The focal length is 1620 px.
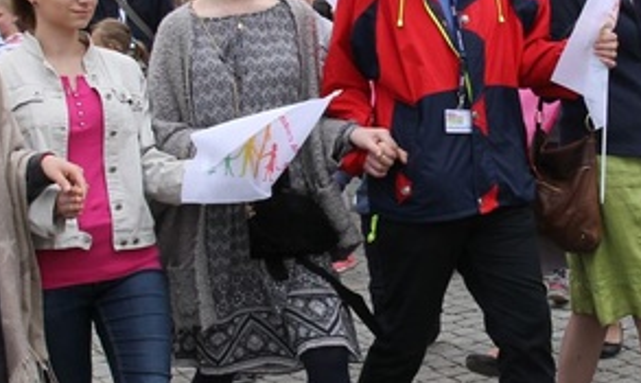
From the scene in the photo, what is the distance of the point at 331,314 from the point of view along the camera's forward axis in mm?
4496

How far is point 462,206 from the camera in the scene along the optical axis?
4518 millimetres

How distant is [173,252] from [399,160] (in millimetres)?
688

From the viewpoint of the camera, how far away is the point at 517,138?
15.2 ft

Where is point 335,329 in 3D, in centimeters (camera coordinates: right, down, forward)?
(4, 38, 449)

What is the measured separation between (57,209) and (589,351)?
1953 millimetres

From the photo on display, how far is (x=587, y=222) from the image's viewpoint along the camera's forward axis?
4918 millimetres

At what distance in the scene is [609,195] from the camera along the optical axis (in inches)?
197

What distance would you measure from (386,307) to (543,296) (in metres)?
0.46

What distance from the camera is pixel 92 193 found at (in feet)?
14.3

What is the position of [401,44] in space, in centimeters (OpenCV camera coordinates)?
(23, -41, 455)

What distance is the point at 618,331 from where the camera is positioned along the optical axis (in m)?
7.09

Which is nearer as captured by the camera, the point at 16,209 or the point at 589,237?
the point at 16,209

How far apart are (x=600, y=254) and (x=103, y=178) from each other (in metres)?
1.62

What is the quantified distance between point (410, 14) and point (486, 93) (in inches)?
12.2

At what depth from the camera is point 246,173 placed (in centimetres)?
425

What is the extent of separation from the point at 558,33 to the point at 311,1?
3.42 m

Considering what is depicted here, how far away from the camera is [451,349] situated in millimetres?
7307

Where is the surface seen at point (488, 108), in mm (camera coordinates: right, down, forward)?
(475, -234, 4576)
